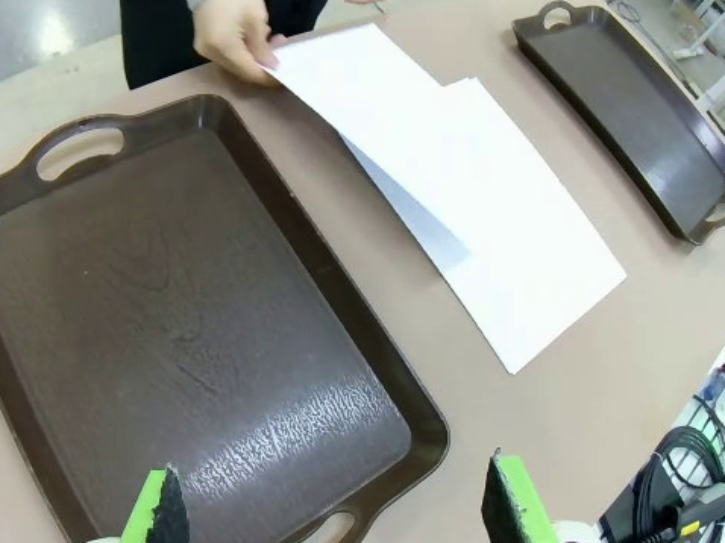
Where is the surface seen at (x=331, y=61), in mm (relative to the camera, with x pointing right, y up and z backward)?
(-31, 234, -579)

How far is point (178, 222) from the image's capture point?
0.45m

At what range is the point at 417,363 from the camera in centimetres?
46.4

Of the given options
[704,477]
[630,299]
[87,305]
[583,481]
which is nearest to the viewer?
[87,305]

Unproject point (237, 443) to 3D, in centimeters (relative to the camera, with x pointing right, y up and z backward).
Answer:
(-9.2, -12.8, -38.7)

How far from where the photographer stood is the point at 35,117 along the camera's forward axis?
1.41m

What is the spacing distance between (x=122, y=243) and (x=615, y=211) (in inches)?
21.60

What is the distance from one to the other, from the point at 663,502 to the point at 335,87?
26.63 inches

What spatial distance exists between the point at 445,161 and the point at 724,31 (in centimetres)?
421.1

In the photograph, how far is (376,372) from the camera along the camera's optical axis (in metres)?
0.44

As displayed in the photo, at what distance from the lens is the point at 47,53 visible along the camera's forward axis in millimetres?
1515

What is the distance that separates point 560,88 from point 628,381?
1.274 feet

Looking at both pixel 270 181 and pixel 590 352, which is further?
pixel 590 352

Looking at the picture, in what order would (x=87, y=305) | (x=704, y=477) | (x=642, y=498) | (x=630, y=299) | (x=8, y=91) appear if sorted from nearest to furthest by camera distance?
1. (x=87, y=305)
2. (x=630, y=299)
3. (x=642, y=498)
4. (x=704, y=477)
5. (x=8, y=91)

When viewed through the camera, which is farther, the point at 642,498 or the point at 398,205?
the point at 642,498

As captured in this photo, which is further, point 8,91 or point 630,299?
point 8,91

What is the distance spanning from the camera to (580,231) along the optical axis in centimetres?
58.9

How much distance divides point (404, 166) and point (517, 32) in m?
0.30

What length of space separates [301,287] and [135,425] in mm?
175

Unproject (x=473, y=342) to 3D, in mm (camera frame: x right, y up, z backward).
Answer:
(102, -63, -489)

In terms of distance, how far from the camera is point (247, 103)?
1.733ft

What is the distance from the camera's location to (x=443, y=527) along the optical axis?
410mm

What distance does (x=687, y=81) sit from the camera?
2.60 meters
